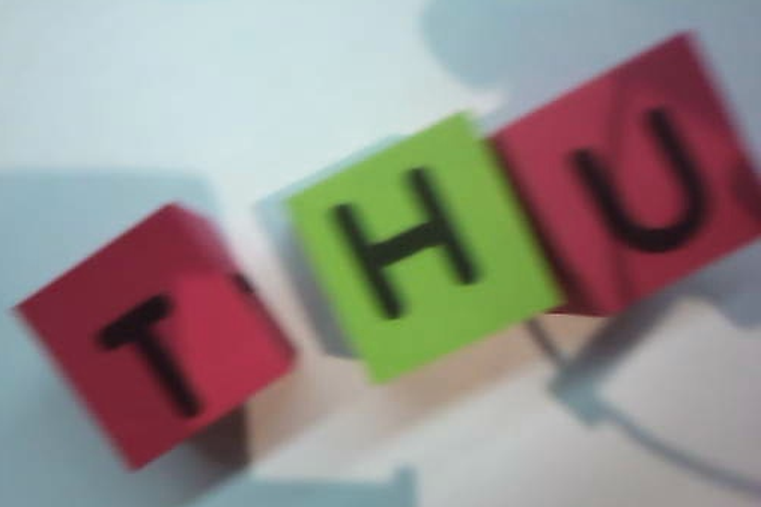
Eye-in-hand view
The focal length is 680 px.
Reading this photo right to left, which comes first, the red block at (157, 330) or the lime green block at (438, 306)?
the lime green block
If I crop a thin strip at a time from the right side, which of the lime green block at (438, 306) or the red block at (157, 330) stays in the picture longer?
the red block
